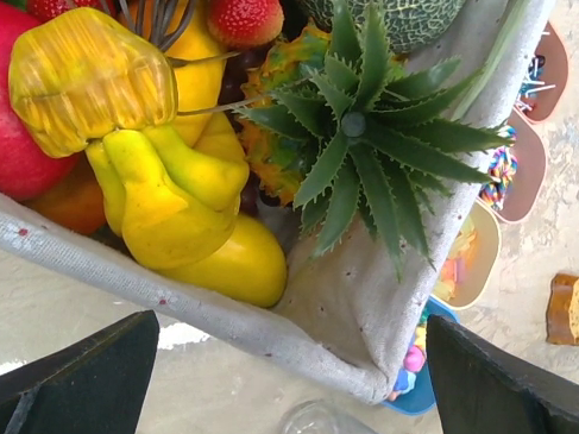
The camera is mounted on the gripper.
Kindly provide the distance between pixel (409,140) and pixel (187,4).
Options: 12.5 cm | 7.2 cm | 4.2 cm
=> 12.5 cm
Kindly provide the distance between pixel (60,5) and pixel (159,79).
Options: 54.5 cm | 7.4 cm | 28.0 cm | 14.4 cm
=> 7.4 cm
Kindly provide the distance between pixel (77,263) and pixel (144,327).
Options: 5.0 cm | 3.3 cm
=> 3.3 cm
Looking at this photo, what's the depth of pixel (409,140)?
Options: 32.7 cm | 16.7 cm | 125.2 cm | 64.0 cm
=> 16.7 cm
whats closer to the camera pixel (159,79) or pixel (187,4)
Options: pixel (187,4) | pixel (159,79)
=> pixel (159,79)
